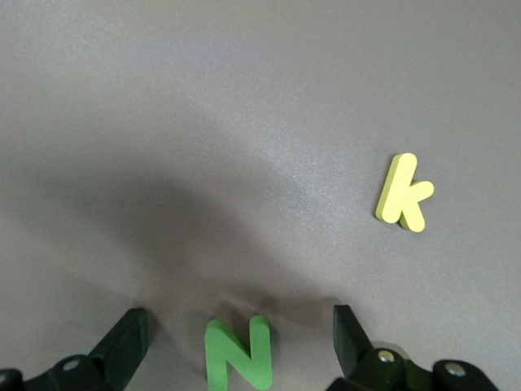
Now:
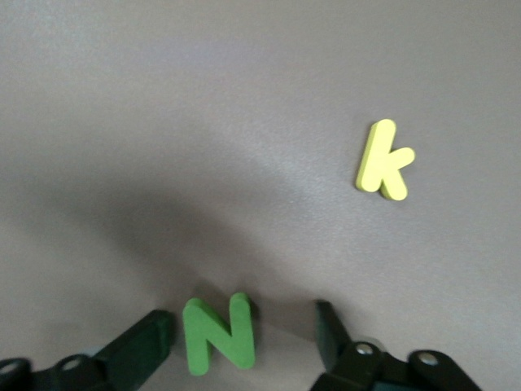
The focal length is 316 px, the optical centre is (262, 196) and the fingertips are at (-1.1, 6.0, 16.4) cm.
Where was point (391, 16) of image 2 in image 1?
[417, 50]
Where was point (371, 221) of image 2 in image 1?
[389, 249]
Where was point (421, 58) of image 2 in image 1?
[444, 92]
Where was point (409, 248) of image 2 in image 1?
[423, 277]
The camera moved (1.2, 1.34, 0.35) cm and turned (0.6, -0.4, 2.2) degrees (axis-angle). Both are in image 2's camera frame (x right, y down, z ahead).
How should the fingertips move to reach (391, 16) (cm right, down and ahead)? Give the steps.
In image 1: (417, 50)
Lens distortion: small
With the camera's turn undone = (417, 50) rotated by (-0.6, 0.4, -2.2) degrees = (413, 48)
Disparity in y = 48 − 16 = 32 px
Pixels from centre = 48 − 196 = -148 px
Depth = (focal length × move down − pixels from centre × move ahead) ÷ disparity = (316 × 1.34 − (-148) × 0.35) ÷ 32 = (423.44 − (-51.8)) ÷ 32 = 475.24 ÷ 32 = 14.9 cm
Right of the camera ≈ 6.2 cm
Down from the camera ≈ -8.6 cm
From the fingertips = (right, down, depth) − fingertips = (6.2, -8.6, 14.9) − (-1.1, 6.0, 16.4) = (7.3, -14.6, -1.5) cm
Between the fingers? no
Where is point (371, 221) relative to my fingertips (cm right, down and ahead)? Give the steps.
In image 1: (389, 249)
Lens distortion: small
With the camera's turn undone = (389, 249) rotated by (-0.6, 0.4, -2.2) degrees = (394, 248)
Disparity in y = 248 − 221 = 27 px
Pixels from centre = 248 − 196 = 52 px
Depth = (focal length × move down − pixels from centre × move ahead) ÷ disparity = (316 × 1.34 − 52 × 0.35) ÷ 27 = (423.44 − 18.2) ÷ 27 = 405.24 ÷ 27 = 15.0 cm
Right of the camera = (x − centre x) × depth ÷ focal length = (371 − 262) × 15.0 ÷ 316 = 5.2 cm
Down from the camera = (y − centre y) × depth ÷ focal length = (221 − 196) × 15.0 ÷ 316 = 1.2 cm
From the fingertips = (right, down, depth) − fingertips = (5.2, 1.2, 15.0) − (-1.1, 6.0, 16.4) = (6.3, -4.8, -1.4) cm
Between the fingers? no
